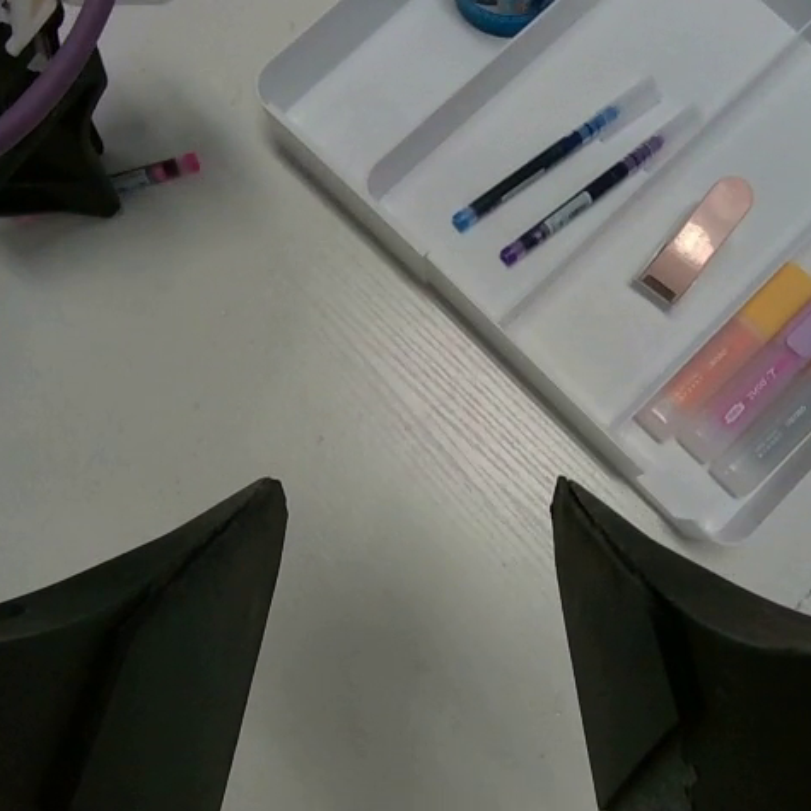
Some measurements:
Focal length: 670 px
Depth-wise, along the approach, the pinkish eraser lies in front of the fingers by 20.3 cm.
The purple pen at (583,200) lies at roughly 36.7 cm from the camera.
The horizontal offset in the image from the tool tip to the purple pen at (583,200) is 8.0 cm to the right.
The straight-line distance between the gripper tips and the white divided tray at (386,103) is 30.9 cm.
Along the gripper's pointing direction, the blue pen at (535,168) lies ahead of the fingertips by 26.3 cm.
